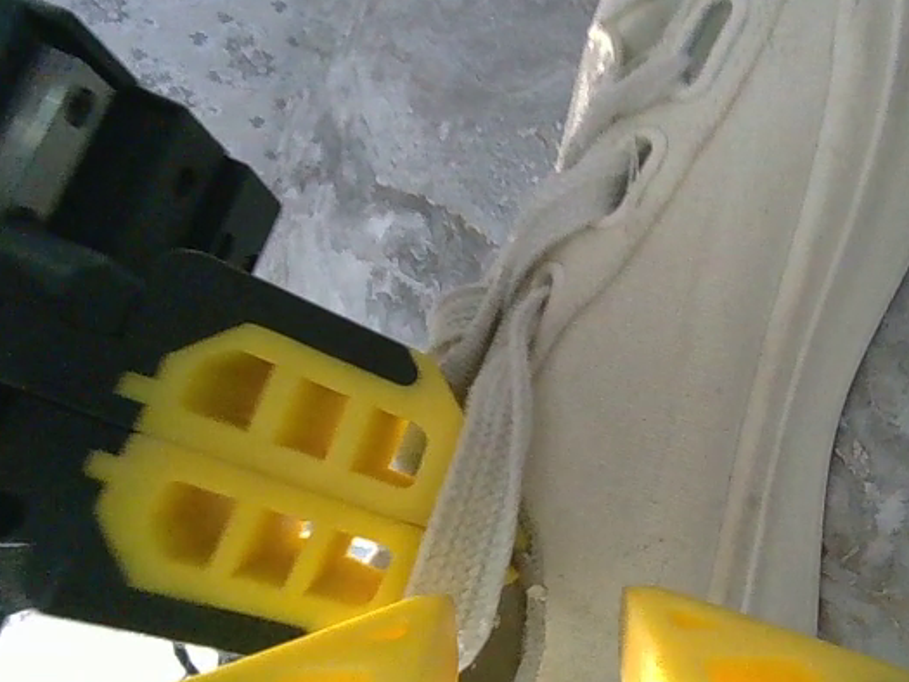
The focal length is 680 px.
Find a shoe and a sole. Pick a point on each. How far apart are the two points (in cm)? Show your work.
Shoe: at (653, 355), depth ≈ 12.7 cm
Sole: at (906, 57), depth ≈ 12.5 cm
Difference across the image ≈ 7.3 cm
Depth difference = 12.7 − 12.5 = 0.2 cm
Total distance = √(difference across the image² + depth difference²) = √(7.3² + 0.2²) = 7.3 cm
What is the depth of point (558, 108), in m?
0.27
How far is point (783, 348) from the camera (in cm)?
13.2
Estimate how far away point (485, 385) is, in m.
0.12
